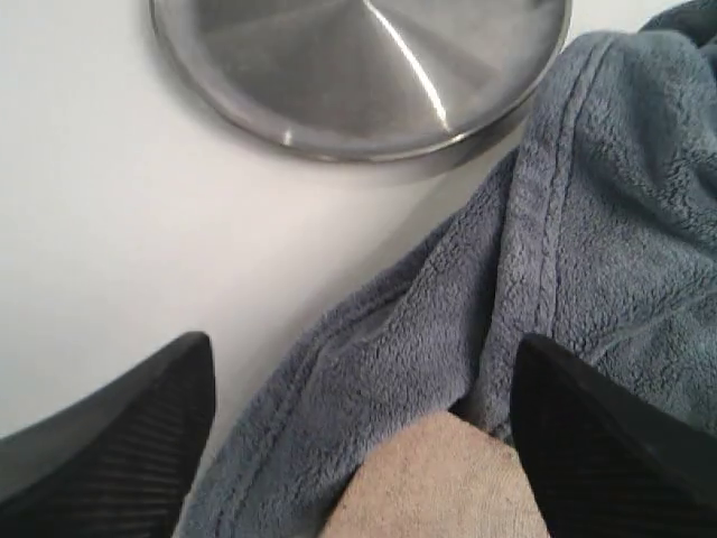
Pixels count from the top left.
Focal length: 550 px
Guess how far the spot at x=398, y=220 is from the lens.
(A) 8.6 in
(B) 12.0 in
B
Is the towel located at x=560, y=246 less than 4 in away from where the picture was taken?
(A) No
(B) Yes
A
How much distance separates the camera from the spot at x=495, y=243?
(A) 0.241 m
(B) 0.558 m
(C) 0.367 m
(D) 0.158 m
A
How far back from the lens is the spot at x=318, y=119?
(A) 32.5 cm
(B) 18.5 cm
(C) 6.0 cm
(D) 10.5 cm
A
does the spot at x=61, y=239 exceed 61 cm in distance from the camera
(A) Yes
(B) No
B
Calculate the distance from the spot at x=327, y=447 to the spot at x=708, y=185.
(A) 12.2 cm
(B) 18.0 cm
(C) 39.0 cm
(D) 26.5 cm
B
